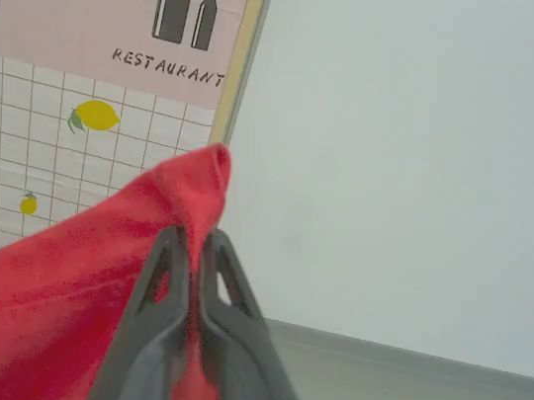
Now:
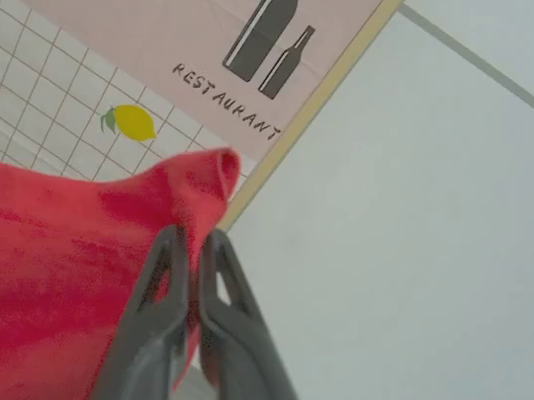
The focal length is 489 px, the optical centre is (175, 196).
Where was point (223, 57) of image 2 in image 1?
[151, 29]
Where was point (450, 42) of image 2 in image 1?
out of view
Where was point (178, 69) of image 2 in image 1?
[117, 54]
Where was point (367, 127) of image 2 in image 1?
[305, 43]
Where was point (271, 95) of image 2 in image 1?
[204, 47]
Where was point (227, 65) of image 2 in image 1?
[157, 35]
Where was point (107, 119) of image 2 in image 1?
[73, 120]
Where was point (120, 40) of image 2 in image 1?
[57, 47]
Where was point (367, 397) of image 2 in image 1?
[396, 282]
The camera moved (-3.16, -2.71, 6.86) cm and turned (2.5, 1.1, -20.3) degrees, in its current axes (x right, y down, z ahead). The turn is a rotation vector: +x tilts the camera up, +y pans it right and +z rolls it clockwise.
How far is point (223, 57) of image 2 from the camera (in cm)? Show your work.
In image 1: (151, 29)
Lens distortion: small
Corrected for the turn = (151, 29) rotated by (-2.5, -1.1, 20.3) degrees = (197, 52)
Shift in x = 197 - 223 = -26 px
Pixels from centre = 197 - 175 = 22 px
Depth = (focal length × move right - pixels from centre × move ahead) / shift = (489 × (-3.16) - 22 × 6.86) / (-26) = (-1545.24 - 150.92) / (-26) = -1696.16 / (-26) = 65.2 cm
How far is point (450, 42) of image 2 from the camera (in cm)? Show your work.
In image 1: out of view, so can't triangulate
Depth by eye ≈ 74.4 cm
